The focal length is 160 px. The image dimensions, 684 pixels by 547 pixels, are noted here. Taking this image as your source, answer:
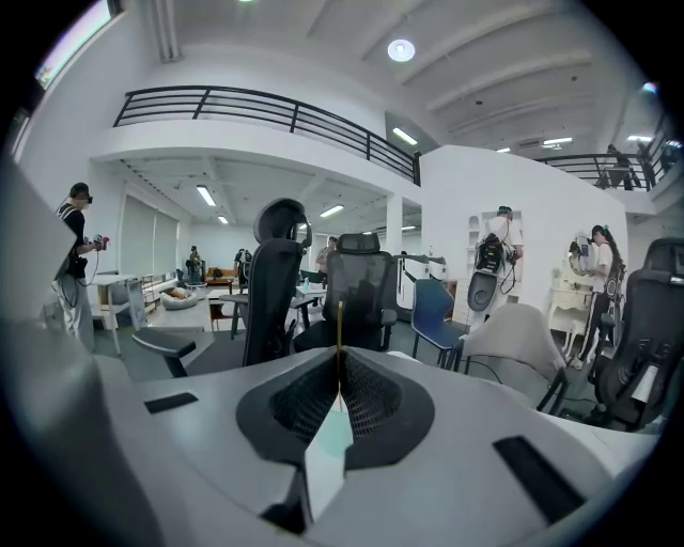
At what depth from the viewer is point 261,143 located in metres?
1.686

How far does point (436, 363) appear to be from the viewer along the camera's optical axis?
1.326 meters

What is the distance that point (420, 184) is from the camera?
3305mm

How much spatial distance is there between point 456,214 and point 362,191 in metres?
2.032

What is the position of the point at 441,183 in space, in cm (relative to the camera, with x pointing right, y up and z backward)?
(205.2, 181.7, -280.4)

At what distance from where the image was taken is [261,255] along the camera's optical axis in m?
0.335

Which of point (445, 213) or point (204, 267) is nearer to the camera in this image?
point (445, 213)

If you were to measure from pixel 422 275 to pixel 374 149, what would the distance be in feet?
8.563

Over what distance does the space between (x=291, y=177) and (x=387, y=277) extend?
282.5 cm

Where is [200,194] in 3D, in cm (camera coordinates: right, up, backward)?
(-354.0, 187.7, -300.1)

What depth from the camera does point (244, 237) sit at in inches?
225.21

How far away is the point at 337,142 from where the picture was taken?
240.4cm

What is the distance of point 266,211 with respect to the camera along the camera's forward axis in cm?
41.2

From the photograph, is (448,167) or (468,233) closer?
(468,233)

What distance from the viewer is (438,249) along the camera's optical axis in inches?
112.93

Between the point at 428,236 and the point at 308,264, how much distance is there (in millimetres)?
4381

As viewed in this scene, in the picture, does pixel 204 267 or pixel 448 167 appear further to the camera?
pixel 204 267
